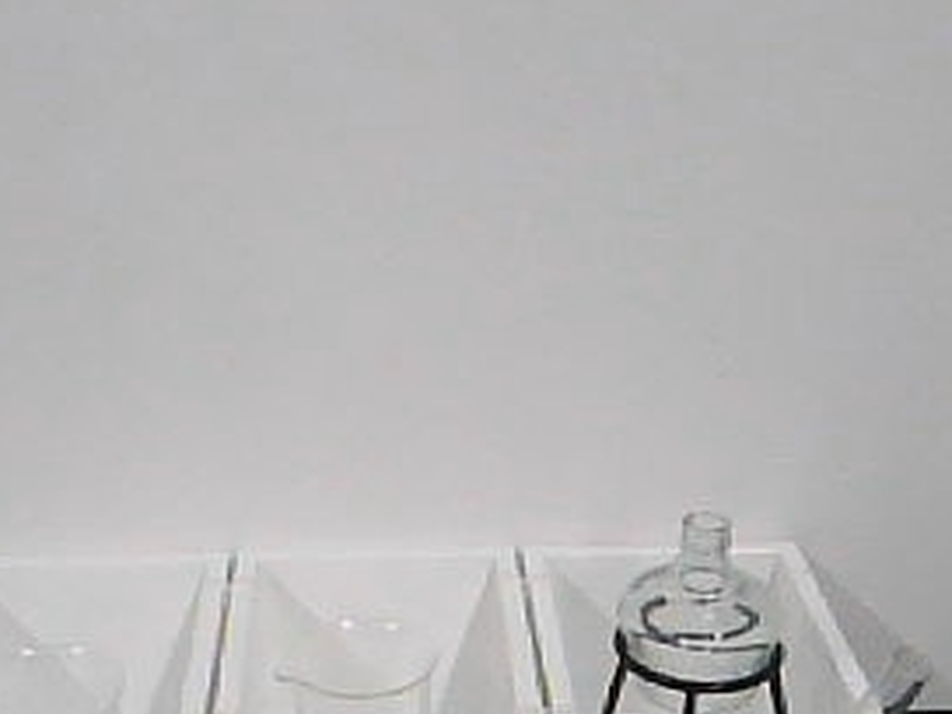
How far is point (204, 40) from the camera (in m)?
0.837
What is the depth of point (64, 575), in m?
0.934
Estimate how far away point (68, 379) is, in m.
0.901
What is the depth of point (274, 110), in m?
0.851
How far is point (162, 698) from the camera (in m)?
0.966
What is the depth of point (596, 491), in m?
0.944
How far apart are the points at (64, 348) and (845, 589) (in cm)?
44.7
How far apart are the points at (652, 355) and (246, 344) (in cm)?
21.4
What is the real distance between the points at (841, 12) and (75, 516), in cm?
47.5
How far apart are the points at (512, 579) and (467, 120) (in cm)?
24.5
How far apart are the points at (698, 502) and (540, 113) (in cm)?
23.0
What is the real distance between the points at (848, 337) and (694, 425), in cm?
9.3
